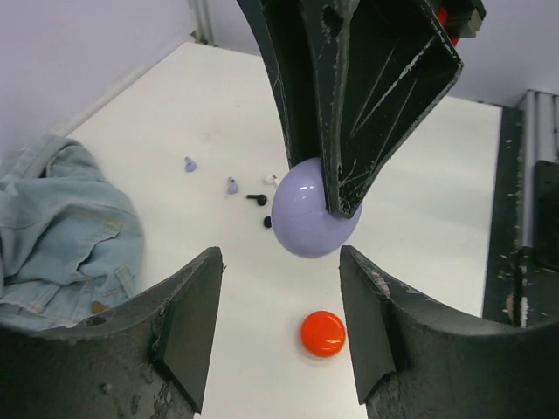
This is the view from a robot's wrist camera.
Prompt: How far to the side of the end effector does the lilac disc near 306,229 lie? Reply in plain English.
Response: Something like 0.012 metres to the right.

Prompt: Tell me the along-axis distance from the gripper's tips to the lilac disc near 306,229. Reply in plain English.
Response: Roughly 0.008 metres ahead of the tips.

